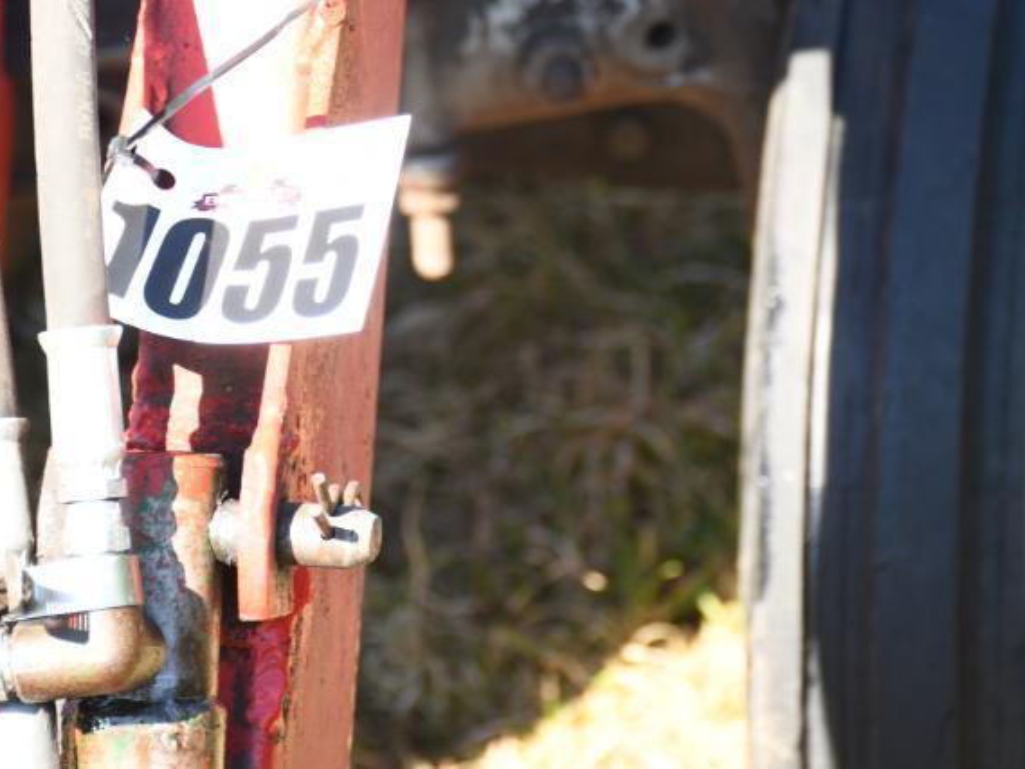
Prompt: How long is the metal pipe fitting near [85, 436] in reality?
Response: Estimated 0.08 m.

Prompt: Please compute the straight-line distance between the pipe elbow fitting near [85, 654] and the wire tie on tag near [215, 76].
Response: Approximately 0.24 m.

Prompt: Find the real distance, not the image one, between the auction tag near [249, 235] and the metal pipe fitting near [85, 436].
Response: Straight line: 0.12 m.

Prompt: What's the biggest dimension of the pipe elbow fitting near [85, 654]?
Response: Looks like 0.06 m.

